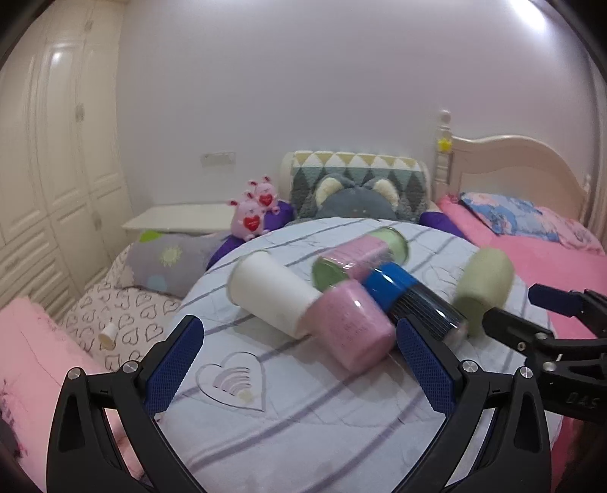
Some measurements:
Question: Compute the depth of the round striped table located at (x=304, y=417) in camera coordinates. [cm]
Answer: 15.0 cm

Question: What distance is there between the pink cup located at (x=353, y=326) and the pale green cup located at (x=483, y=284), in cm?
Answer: 16.1 cm

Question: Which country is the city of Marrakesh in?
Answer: Morocco

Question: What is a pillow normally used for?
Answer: A pillow is normally used to support the head while resting or sleeping.

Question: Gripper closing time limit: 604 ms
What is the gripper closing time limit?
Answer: The gripper closing time limit is 604 ms.

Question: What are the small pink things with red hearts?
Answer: They look like plush toys.

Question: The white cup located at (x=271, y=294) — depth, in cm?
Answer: 21.1 cm

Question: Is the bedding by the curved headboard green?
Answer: No, the bedding by the curved headboard is pink.

